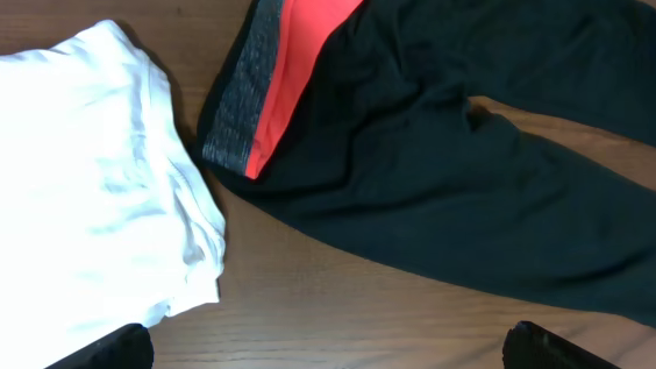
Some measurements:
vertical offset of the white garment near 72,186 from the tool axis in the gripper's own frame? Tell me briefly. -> It's 2.5 cm down in the gripper's frame.
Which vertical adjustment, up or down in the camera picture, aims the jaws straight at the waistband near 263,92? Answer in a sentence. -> Going by the hand-eye camera, the hand must shift toward the waistband near 263,92 up.
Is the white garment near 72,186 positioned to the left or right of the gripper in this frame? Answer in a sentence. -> From the hand's current position, the white garment near 72,186 is to the left.
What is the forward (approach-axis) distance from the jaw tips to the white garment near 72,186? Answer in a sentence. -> Along the gripper's pointing direction, the white garment near 72,186 lies ahead of the fingertips by 16.1 cm.
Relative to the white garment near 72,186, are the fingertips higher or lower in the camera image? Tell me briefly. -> In the camera image, the fingertips appear lower than the white garment near 72,186.
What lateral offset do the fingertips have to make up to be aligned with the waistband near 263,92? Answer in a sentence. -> Centering the tool tip on the waistband near 263,92 calls for a sideways translation of 5.9 cm left.
